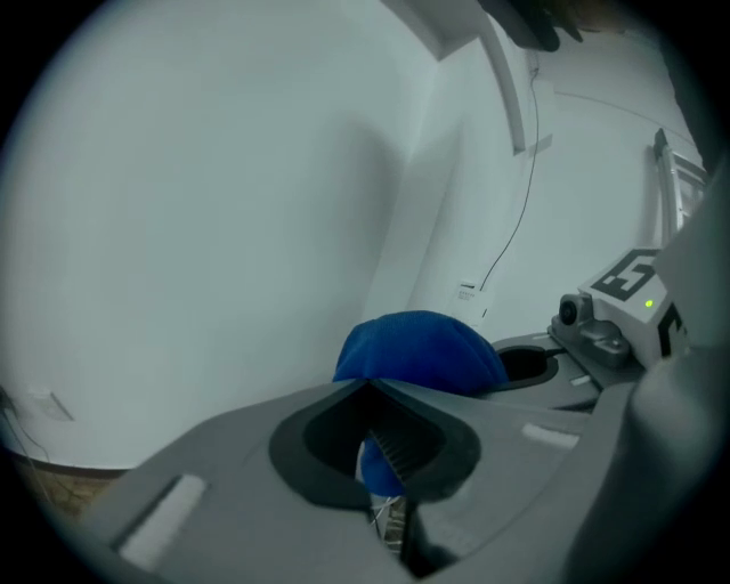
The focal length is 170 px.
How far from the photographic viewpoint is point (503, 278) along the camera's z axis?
699 mm

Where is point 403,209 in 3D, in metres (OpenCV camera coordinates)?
(0.086, -0.200, 0.389)

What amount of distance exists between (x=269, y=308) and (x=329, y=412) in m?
0.280

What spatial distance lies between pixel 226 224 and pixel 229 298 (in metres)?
0.118

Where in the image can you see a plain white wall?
[205,170]

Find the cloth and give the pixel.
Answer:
(416, 349)

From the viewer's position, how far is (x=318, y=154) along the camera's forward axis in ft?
0.771

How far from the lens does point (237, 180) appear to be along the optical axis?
0.596 feet

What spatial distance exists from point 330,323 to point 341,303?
55mm

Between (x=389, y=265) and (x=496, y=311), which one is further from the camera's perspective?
(x=496, y=311)

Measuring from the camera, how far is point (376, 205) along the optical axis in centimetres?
36.1

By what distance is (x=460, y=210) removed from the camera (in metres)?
0.451

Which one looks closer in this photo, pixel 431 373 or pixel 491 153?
pixel 431 373

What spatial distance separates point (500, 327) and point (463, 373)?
0.859 m

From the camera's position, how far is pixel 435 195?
34.4cm

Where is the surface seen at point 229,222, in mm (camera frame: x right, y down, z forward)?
(-198, -99, 199)

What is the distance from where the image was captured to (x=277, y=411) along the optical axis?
6.1cm

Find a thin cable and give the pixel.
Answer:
(521, 217)

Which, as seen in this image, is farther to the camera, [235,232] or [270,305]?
[270,305]

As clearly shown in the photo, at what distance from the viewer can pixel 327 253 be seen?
33.2 centimetres
